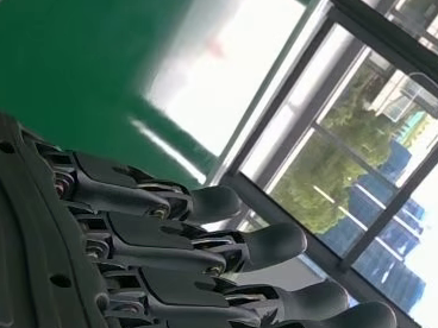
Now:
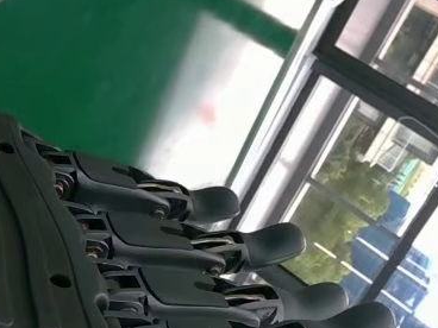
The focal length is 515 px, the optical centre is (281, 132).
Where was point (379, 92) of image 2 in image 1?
[391, 44]
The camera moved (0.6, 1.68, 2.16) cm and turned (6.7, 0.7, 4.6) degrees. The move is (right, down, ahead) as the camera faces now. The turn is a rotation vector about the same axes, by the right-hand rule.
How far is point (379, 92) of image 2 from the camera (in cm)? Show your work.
In image 1: (391, 44)
Lens distortion: small
With the camera's turn undone = (391, 44) rotated by (-6.7, -0.7, -4.6) degrees = (378, 97)
Disparity in y = 97 - 92 = 5 px, too small to triangulate
Depth ≈ 281.6 cm
